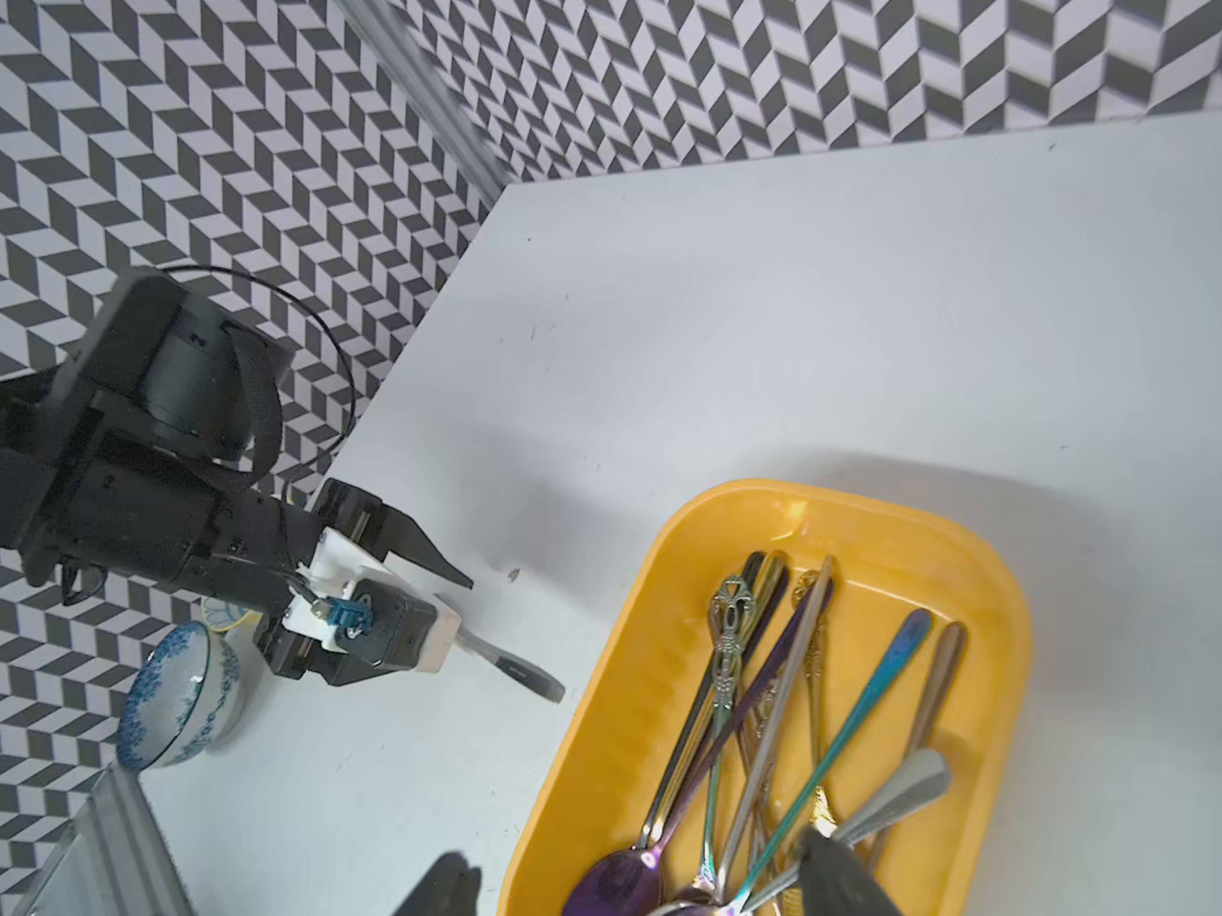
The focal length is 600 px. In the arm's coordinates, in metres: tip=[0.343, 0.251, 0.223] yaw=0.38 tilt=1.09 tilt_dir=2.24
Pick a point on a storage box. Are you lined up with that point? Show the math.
Storage box: at (637, 649)
Going straight down, the gripper lands at: (836, 902)
Error right in the picture ≈ -0.068 m
Error up in the picture ≈ 0.102 m
Picture right, in the arm's axes = (cos(yaw), sin(yaw)) = (cos(0.38), sin(0.38)) = (0.929, 0.371)
Picture up, in the arm's axes = (-sin(yaw), cos(yaw)) = (-0.371, 0.929)
Move = error right × picture right + error up × picture up = -0.068 × (0.929, 0.371) + 0.102 × (-0.371, 0.929) = (-0.101, 0.070) m
New position = tip + move = (0.343, 0.251) + (-0.101, 0.070) = (0.242, 0.321) m
Distance to move = √((-0.101)² + 0.070²) = 0.123 m
Lined up (within 0.02 m)? 0.123 ≥ 0.02, so no
